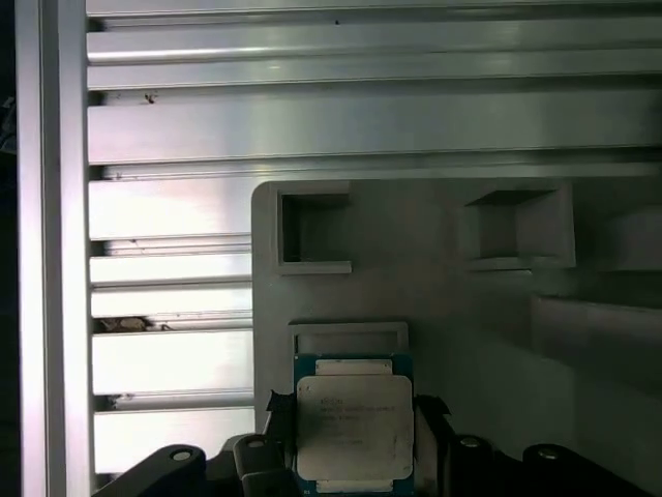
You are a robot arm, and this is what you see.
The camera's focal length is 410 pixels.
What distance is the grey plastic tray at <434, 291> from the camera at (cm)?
20.6 cm
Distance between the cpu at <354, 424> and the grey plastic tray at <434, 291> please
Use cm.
8.4 cm
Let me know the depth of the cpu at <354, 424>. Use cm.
14.8 cm
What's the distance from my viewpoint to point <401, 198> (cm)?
20.8 cm
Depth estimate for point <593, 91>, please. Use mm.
218 mm
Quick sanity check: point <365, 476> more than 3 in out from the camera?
Yes
